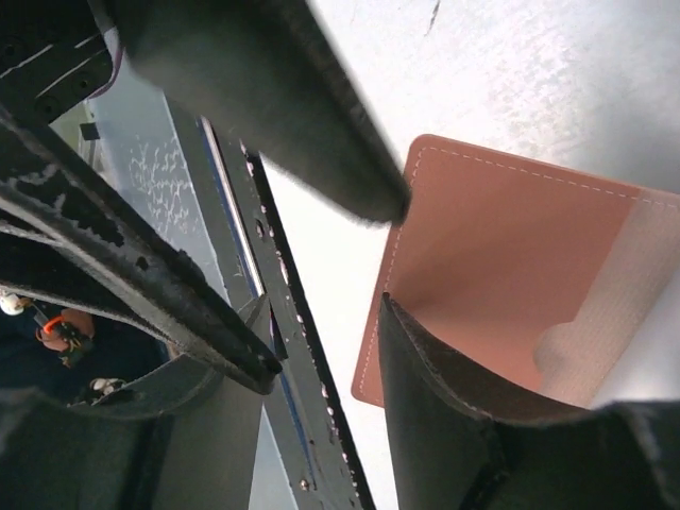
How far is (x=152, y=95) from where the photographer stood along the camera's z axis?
456 millimetres

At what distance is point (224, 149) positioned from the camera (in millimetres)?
350

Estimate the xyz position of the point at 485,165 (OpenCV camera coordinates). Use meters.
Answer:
(0.038, -0.024, 0.122)

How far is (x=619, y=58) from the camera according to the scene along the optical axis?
125 millimetres

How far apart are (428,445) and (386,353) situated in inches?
1.86

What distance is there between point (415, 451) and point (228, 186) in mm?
308

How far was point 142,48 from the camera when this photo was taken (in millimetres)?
96

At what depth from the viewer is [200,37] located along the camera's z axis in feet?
0.27

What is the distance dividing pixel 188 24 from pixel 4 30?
42 mm

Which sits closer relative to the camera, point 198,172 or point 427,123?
point 427,123

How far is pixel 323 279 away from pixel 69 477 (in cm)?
24.6

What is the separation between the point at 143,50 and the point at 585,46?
118 mm

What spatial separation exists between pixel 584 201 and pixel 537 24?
0.06m

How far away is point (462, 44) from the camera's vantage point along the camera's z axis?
0.16 meters

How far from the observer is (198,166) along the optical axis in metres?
0.40

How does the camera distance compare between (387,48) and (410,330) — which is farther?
(387,48)

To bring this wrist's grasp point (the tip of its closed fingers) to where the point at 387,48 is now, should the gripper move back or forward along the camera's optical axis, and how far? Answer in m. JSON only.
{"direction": "forward", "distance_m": 0.043}

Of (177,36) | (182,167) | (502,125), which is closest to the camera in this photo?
(177,36)

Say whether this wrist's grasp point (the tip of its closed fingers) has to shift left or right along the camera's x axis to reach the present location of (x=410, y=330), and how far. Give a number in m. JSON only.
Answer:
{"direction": "right", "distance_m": 0.022}

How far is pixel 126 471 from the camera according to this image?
47 millimetres

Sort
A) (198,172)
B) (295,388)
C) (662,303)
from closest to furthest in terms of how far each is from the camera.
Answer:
1. (662,303)
2. (295,388)
3. (198,172)

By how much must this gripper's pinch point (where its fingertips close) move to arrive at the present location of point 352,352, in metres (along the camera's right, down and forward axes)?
(0.013, 0.042, 0.128)

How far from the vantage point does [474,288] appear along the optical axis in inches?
5.41

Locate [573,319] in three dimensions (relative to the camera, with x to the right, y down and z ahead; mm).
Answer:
(69, 19, 136)

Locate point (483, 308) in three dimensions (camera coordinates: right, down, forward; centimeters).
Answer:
(4.3, 1.6, 13.9)

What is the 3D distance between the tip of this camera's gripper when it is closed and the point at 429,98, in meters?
0.09

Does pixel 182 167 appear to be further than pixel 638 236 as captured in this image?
Yes
